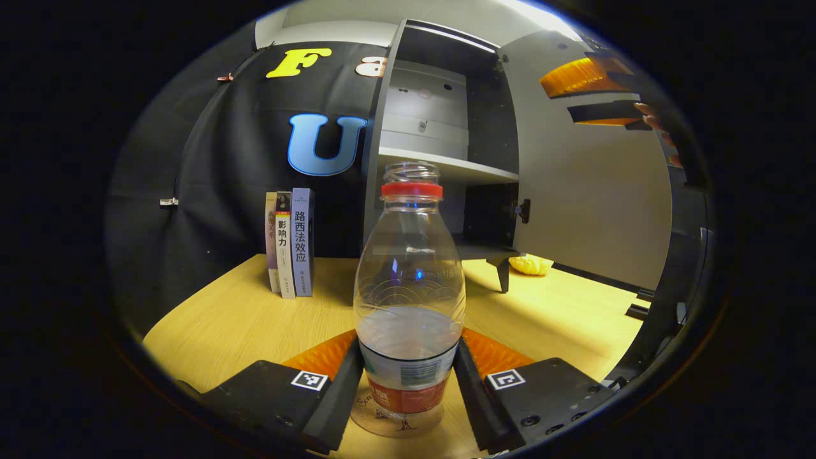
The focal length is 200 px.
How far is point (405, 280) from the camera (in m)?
0.09
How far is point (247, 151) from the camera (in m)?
0.56
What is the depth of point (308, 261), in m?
0.40
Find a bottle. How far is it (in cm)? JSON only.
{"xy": [409, 282], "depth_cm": 9.4}
